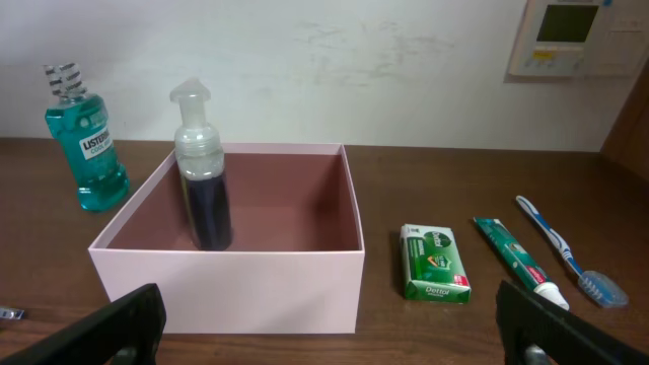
### Gripper shoves the toothpaste tube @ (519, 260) sideways, camera view: which way does it go, left or right?
1) left
2) right
2

### Which side of centre, right or left, is the only one the toothpaste tube is absent from?
1) left
2) right
1

